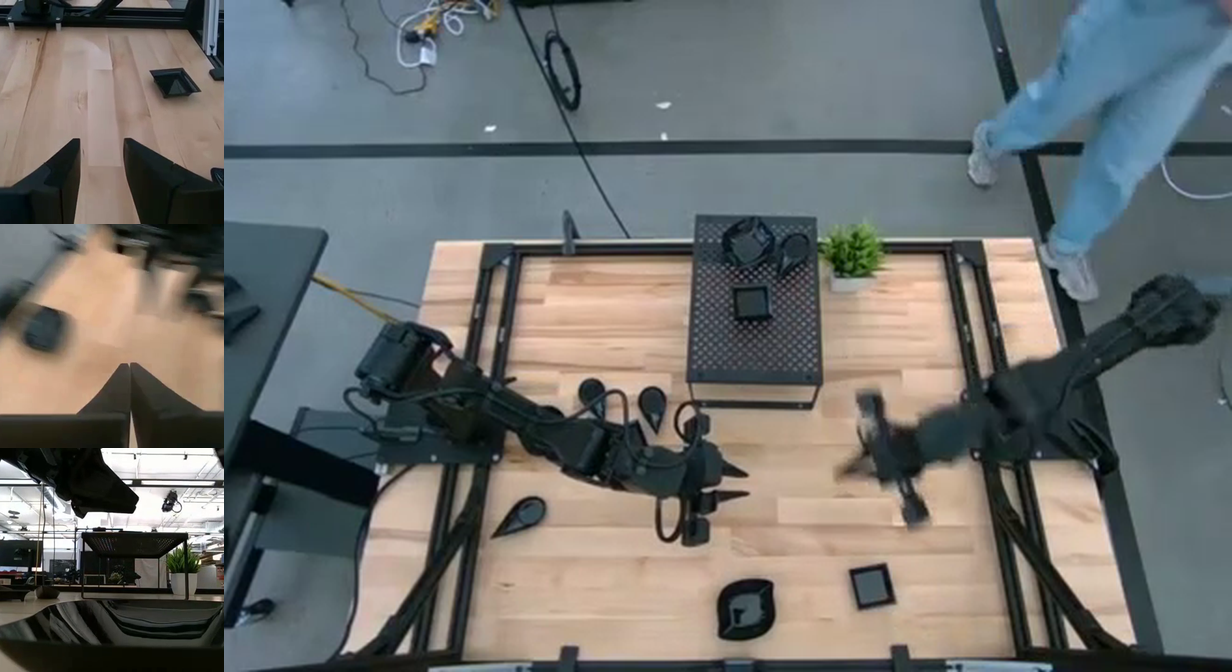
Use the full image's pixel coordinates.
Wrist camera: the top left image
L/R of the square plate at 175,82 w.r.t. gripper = right
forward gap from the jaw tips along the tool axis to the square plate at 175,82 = 229 mm
